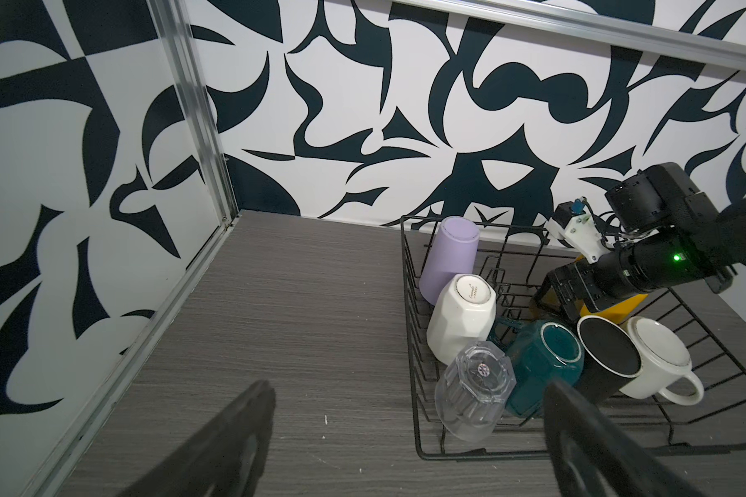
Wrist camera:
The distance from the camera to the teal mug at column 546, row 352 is 30.4cm.
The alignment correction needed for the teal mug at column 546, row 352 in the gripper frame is 15.6cm right and 15.2cm down.
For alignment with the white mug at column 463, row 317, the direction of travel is right.
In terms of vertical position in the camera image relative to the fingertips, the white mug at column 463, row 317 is further up.
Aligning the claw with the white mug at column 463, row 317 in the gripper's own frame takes 7.2cm right and 14.0cm down.
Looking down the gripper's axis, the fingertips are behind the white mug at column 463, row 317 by 19.6cm.
